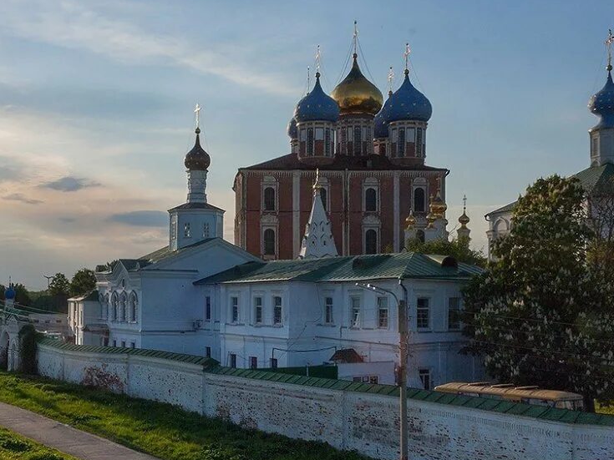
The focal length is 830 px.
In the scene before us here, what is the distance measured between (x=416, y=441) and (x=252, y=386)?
21.4 feet

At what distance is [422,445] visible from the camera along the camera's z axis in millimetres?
19559

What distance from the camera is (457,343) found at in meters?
31.0

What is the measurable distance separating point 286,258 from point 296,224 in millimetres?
2794

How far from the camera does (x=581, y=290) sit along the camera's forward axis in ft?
89.2

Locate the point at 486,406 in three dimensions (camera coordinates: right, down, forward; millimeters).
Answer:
(3915, 3878, 18426)

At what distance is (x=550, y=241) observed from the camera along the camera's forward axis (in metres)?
28.1

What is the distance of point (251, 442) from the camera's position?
22930 mm

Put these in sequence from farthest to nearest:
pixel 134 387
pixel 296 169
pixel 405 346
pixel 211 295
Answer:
pixel 296 169
pixel 211 295
pixel 134 387
pixel 405 346

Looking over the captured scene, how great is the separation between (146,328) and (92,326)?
6.76 metres

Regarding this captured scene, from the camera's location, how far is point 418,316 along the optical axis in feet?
99.6

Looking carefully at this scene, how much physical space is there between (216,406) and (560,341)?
11.1 metres

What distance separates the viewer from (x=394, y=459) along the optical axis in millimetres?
20061

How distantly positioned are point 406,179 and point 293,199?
9206 mm

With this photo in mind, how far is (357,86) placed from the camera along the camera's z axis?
7174 centimetres

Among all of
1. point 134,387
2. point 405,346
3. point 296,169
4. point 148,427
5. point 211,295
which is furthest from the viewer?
point 296,169

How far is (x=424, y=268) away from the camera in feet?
101

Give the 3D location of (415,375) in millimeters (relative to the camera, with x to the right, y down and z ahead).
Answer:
(3879, 5216, 30065)

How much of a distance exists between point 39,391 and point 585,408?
2023 cm

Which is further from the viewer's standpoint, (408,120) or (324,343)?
(408,120)

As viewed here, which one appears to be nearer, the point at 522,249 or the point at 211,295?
the point at 522,249

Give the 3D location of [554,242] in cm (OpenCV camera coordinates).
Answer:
(808, 43, 2801)

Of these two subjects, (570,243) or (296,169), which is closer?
(570,243)
